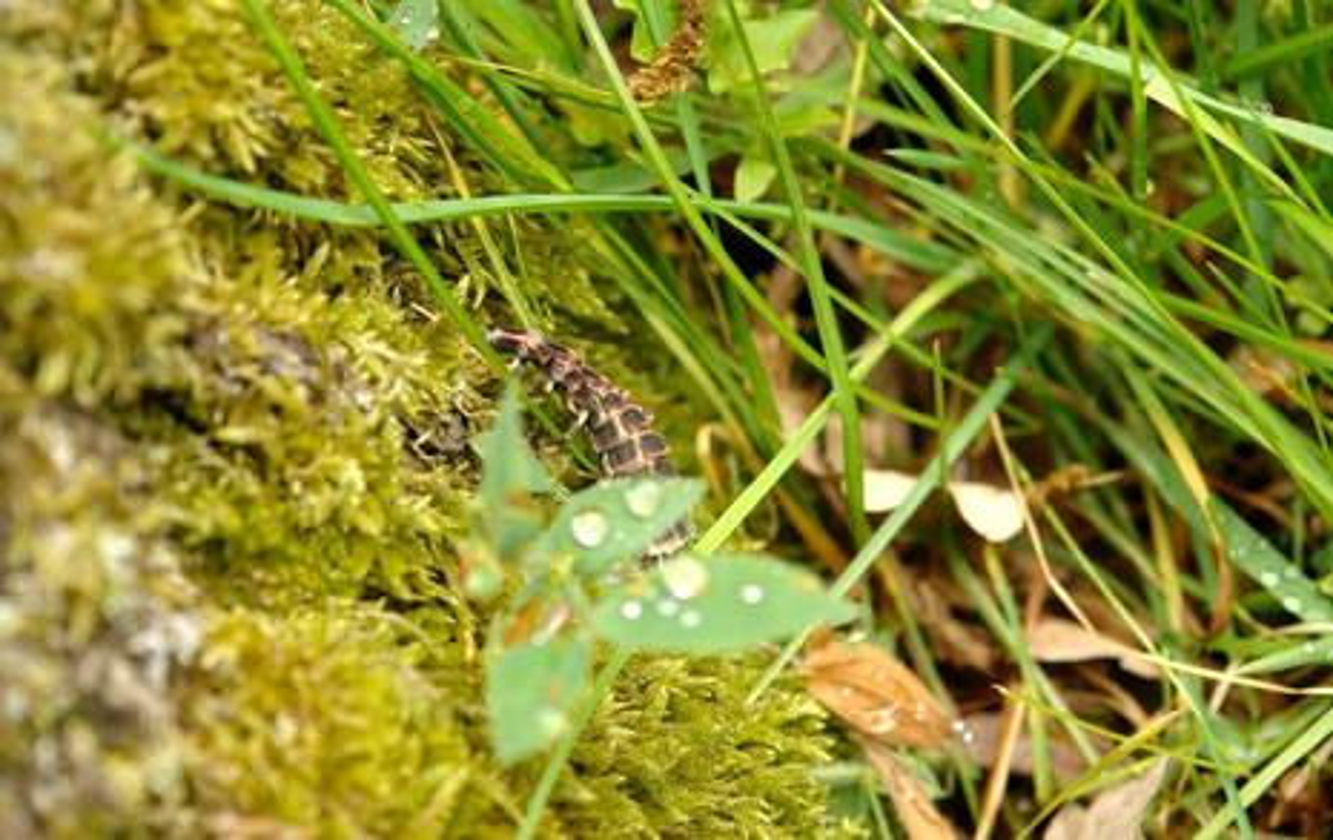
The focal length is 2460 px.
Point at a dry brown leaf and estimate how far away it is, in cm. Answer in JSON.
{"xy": [875, 695], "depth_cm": 24.8}
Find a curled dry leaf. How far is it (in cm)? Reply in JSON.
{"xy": [967, 503], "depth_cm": 26.1}
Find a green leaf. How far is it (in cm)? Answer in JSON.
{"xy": [718, 606], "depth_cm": 18.4}
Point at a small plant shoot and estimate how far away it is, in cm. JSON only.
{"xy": [606, 586], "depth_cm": 20.0}
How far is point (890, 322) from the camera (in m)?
0.27
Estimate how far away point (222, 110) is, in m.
0.20
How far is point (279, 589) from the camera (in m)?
0.20
